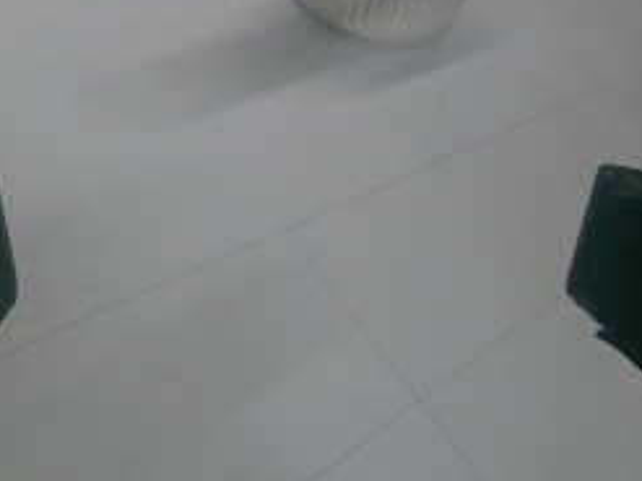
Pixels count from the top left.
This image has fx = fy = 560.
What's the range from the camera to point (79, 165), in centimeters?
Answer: 24.5 cm
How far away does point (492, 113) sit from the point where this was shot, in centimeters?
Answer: 35.8 cm
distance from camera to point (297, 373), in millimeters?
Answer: 218 mm
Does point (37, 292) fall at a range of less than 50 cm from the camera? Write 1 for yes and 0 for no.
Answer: 1
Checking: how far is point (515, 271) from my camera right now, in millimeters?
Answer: 284 mm
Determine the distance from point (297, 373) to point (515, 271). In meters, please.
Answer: 0.127 m
